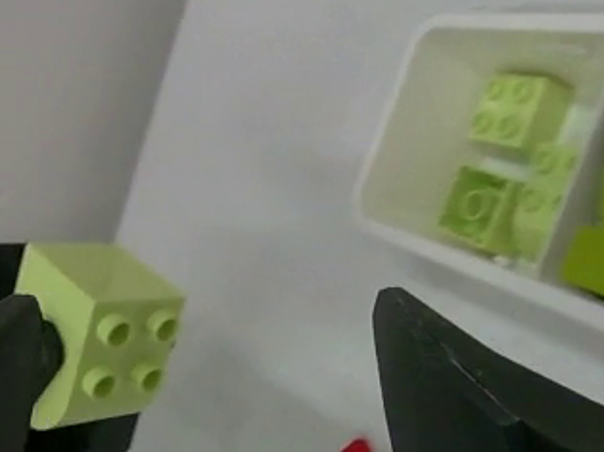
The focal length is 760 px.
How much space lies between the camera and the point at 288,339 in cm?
45.4

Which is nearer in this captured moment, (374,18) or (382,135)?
(382,135)

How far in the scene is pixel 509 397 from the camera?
9.2cm

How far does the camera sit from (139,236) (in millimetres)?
672

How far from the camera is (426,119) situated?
0.34 metres

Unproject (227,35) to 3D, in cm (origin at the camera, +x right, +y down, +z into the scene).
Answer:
(-6.4, -16.1, 63.3)

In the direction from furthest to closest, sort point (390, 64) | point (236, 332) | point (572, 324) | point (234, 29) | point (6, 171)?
point (6, 171) > point (234, 29) > point (236, 332) > point (390, 64) > point (572, 324)

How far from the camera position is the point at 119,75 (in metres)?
0.77

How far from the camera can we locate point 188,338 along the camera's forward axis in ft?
1.81

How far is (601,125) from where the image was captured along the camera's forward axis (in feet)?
0.90

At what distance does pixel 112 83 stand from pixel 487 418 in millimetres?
736

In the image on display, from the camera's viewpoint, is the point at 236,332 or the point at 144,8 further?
the point at 144,8

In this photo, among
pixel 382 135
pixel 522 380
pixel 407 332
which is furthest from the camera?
pixel 382 135

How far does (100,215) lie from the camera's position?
78.0 centimetres

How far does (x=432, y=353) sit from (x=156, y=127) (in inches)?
24.64

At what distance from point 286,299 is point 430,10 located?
0.19 metres

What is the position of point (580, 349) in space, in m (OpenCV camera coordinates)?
(0.106, 0.048, 0.303)

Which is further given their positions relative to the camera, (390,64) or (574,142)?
(390,64)

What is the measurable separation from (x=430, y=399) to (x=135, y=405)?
11.9cm

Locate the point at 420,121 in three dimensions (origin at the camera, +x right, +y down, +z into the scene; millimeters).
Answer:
(52, -46, 340)

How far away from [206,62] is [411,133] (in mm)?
357

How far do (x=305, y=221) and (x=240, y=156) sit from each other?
111mm

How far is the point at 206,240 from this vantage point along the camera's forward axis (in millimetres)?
569
